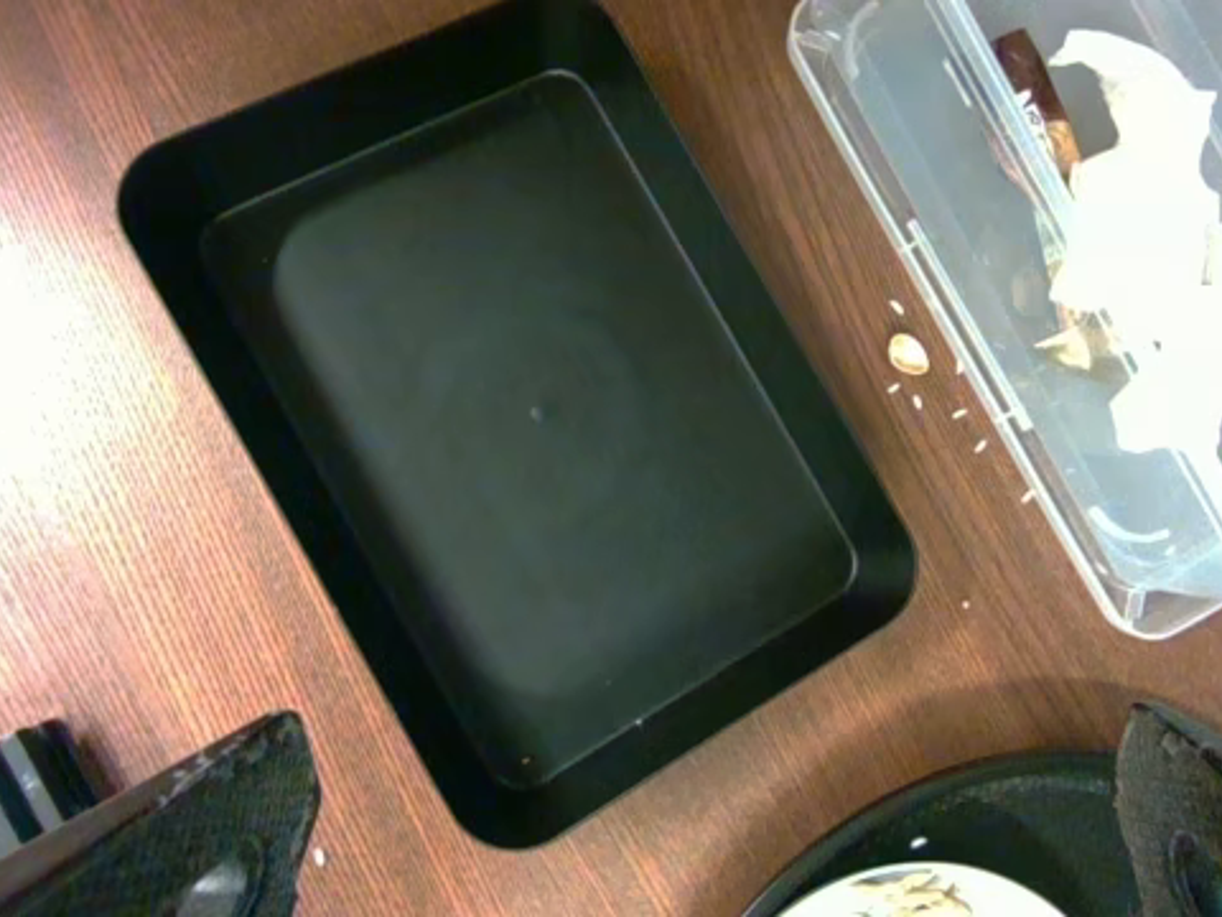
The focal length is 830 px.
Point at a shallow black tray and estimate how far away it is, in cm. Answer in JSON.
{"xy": [558, 457], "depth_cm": 32.9}
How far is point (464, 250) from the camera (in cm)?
33.2
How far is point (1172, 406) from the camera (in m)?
0.271
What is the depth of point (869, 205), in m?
0.369
